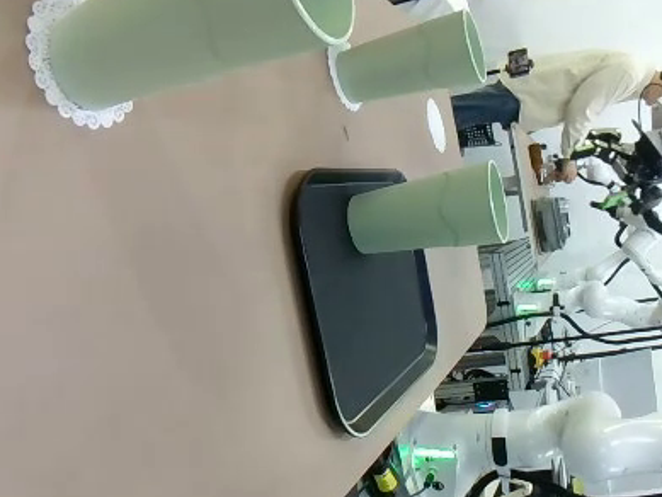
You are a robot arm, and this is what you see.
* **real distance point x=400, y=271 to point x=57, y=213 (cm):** 57.9
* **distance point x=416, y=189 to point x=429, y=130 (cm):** 59.4
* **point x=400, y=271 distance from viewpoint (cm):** 83.7
